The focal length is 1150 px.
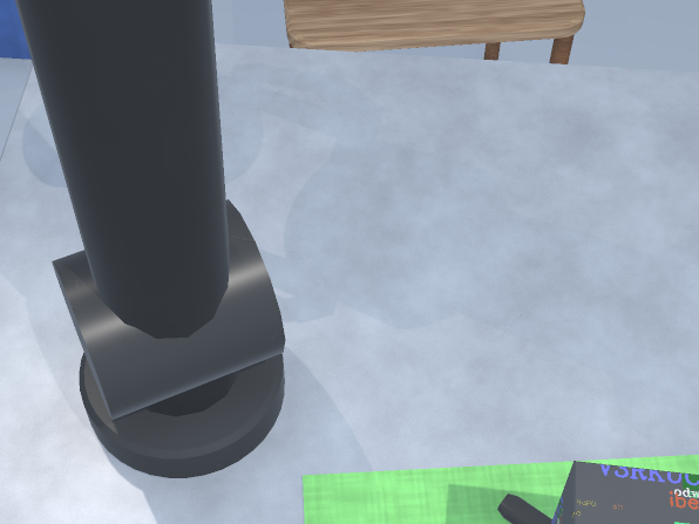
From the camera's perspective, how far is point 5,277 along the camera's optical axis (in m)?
0.83

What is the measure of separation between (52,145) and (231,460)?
0.32 m

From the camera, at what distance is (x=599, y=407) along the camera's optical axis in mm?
767

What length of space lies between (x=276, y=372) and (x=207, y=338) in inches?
3.89

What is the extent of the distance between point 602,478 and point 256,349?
0.22 metres

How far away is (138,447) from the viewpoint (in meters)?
0.71

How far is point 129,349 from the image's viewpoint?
638 millimetres

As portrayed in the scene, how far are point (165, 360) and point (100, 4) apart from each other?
0.905 ft

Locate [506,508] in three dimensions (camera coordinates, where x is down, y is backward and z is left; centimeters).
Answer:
(15.1, -70.9, -9.6)

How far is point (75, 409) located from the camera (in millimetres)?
763

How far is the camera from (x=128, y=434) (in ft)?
2.34

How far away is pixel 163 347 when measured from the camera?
25.36 inches

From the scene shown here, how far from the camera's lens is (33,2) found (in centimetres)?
42.7

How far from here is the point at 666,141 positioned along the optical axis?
2.977ft

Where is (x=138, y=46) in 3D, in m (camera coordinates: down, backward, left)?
(-0.082, -0.438, 0.080)

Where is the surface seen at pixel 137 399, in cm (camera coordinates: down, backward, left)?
(7.8, -65.8, 12.1)
